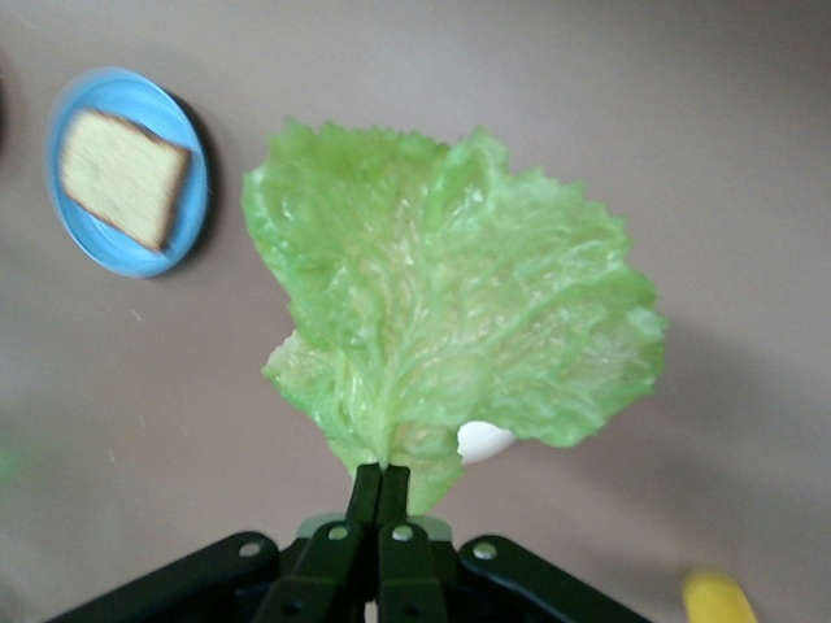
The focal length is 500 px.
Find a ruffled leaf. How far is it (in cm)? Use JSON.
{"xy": [448, 305], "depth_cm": 14.6}
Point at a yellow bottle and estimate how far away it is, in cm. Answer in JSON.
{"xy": [717, 601], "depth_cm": 38.5}
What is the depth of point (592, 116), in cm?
38.5
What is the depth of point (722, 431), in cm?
40.0
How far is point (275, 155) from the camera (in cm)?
14.9
